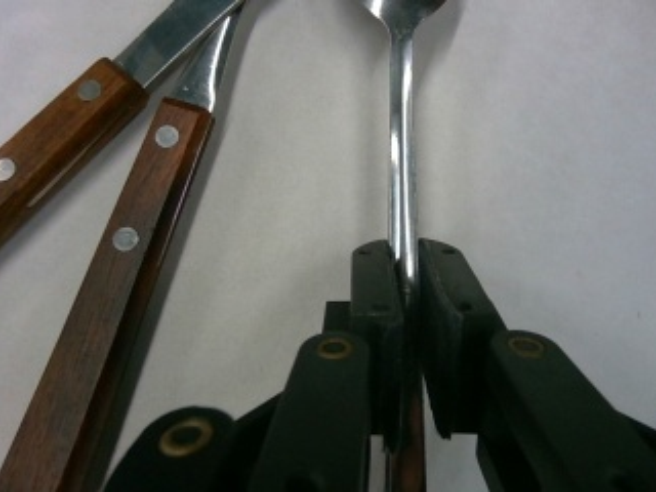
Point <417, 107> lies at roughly 12.2 cm from the camera.
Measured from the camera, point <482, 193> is 11.6 cm away.
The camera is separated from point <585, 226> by 11.3 cm.
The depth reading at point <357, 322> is 7.4 cm.
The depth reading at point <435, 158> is 11.9 cm.
